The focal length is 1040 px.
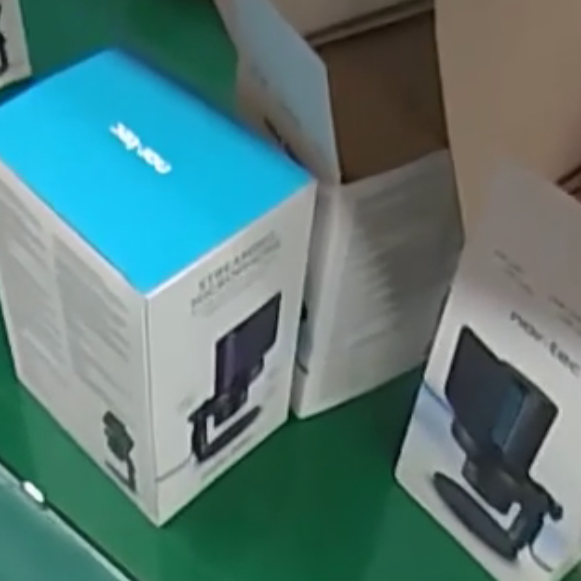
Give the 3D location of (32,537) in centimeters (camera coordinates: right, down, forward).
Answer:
(-15.4, 14.7, 63.5)

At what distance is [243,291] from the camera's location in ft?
1.752

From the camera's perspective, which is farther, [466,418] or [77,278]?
[466,418]

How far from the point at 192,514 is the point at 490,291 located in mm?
401

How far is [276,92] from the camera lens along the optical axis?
553 millimetres

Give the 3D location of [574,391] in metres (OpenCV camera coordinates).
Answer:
(0.135, 0.048, 0.501)

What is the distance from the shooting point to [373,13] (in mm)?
622

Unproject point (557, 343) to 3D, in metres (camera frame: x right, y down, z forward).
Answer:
(0.124, 0.024, 0.489)

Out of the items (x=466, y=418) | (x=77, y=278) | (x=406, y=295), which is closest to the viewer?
(x=77, y=278)

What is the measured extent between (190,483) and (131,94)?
0.242m

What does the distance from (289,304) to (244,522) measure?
290 millimetres

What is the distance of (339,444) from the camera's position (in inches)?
31.06

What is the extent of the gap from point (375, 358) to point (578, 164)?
0.210 metres

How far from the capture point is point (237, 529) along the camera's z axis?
83.0 cm

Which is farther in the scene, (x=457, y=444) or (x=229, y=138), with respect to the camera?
(x=457, y=444)

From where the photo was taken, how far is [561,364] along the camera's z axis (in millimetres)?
497

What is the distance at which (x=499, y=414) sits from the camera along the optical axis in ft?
1.833

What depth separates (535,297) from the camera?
48.2 cm

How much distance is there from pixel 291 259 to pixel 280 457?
284 mm

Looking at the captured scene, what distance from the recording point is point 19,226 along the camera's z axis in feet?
1.764

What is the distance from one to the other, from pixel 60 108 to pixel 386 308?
0.774 ft

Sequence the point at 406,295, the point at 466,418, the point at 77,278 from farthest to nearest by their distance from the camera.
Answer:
the point at 406,295, the point at 466,418, the point at 77,278
